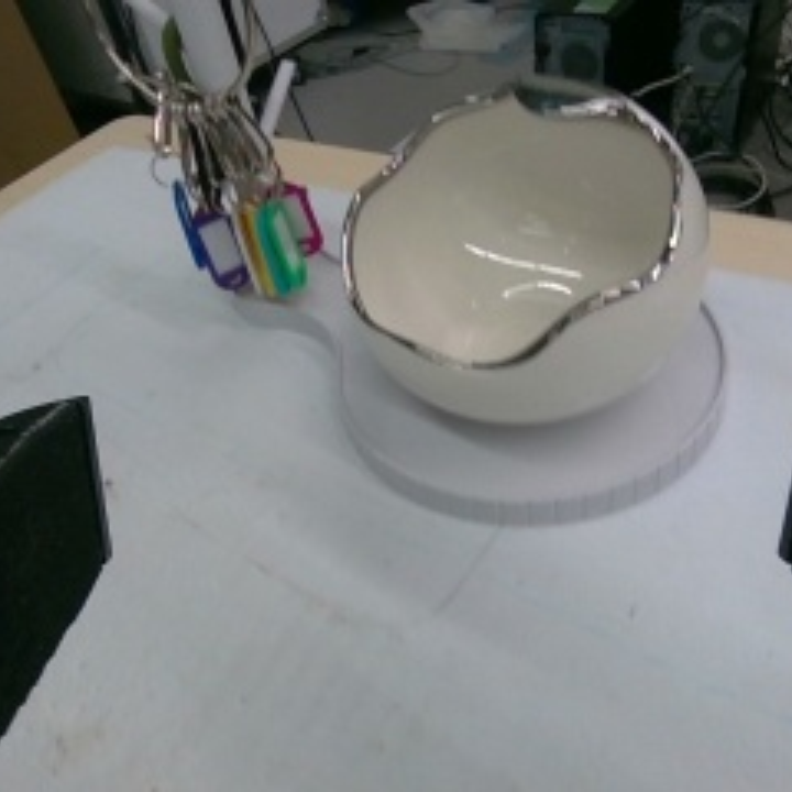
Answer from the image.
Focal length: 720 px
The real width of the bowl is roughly 12 centimeters.
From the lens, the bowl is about 31 centimeters away.
